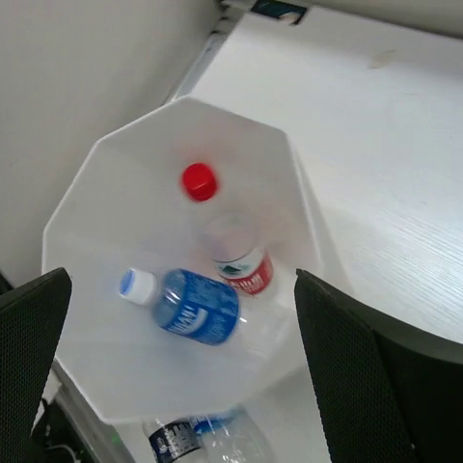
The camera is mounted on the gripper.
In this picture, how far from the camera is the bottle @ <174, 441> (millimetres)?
about 454 mm
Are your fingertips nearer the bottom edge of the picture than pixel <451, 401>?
no
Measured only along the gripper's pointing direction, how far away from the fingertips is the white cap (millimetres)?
about 108 mm
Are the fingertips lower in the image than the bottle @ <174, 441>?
no
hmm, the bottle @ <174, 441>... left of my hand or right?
left
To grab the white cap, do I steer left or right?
left
